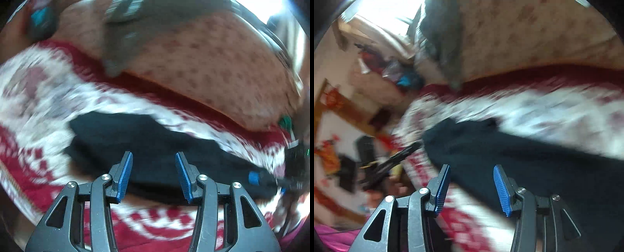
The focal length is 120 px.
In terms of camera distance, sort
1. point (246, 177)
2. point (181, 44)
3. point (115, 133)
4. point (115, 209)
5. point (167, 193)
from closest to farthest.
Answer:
point (115, 209), point (167, 193), point (115, 133), point (246, 177), point (181, 44)

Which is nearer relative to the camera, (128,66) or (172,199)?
(172,199)

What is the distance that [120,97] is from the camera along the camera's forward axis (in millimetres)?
335

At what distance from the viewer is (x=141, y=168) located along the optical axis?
174 mm

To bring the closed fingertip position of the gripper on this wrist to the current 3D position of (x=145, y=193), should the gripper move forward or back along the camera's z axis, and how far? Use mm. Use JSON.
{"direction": "forward", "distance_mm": 36}

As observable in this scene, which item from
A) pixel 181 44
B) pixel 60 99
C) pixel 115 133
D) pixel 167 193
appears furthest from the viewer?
pixel 181 44

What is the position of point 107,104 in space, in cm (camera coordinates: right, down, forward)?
(-12.0, -5.8, 29.3)

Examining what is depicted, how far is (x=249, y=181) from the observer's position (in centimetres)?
21.1

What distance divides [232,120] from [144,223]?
0.52 metres

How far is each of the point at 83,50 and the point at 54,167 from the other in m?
0.45

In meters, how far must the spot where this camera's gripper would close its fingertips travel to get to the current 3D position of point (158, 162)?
0.06

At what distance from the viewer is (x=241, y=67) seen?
15.24 inches

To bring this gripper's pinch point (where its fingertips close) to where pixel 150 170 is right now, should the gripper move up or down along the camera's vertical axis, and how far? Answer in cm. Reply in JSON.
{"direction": "down", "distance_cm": 3.1}

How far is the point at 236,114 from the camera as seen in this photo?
0.45m

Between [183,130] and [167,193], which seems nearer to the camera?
[167,193]

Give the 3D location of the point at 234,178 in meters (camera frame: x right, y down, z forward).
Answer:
(0.185, 0.118, 0.207)

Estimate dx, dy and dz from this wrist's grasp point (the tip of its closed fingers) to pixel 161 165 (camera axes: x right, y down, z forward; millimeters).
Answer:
(13, 28, 54)

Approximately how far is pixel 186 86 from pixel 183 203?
384 millimetres

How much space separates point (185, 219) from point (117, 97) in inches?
13.64

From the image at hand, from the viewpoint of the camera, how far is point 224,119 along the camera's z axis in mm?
442

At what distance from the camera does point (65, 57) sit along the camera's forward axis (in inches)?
11.56

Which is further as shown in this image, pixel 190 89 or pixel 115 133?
pixel 190 89

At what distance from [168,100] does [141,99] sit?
0.10 metres

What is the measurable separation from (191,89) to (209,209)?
0.43m

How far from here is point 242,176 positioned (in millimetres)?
217

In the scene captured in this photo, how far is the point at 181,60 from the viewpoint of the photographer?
390mm

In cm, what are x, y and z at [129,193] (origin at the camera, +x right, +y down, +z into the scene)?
(-3.7, 10.3, 16.4)
